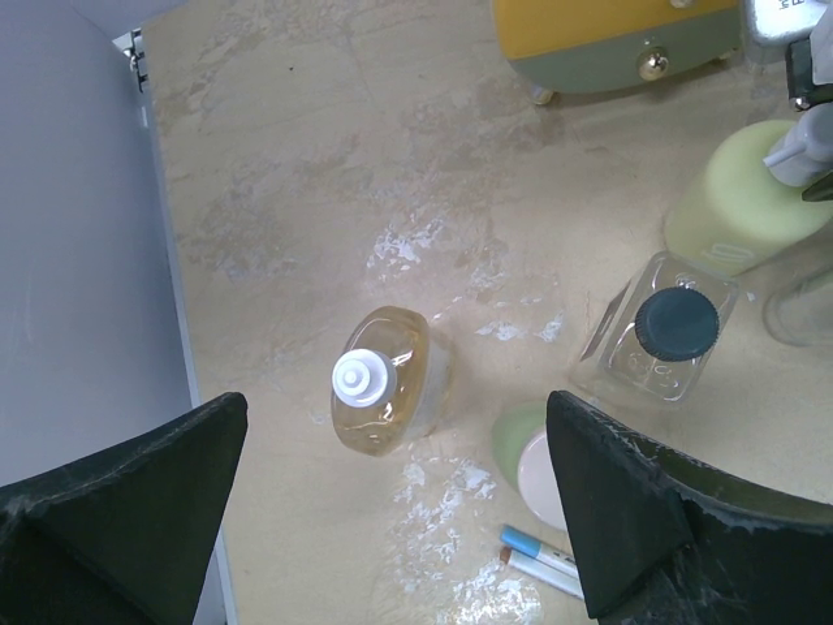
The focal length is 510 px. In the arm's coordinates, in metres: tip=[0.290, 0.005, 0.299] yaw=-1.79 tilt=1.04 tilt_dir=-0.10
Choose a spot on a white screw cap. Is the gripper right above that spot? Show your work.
White screw cap: pixel (362, 371)
Going straight down, the gripper lands at: (478, 413)
Offset right in the image ≈ -0.041 m
Offset up in the image ≈ 0.019 m
Image right, in the arm's axes = (cos(yaw), sin(yaw)) = (cos(-1.79), sin(-1.79)) = (-0.217, -0.976)
Image up, in the arm's axes = (-sin(yaw), cos(yaw)) = (0.976, -0.217)
Move = offset right · image right + offset up · image up = -0.041 · (-0.217, -0.976) + 0.019 · (0.976, -0.217) = (0.027, 0.036) m
New position = tip + move = (0.290, 0.005) + (0.027, 0.036) = (0.317, 0.041) m
Distance to move = √(0.027² + 0.036²) = 0.045 m
Lined up (within 0.02 m)? 0.045 ≥ 0.02, so no
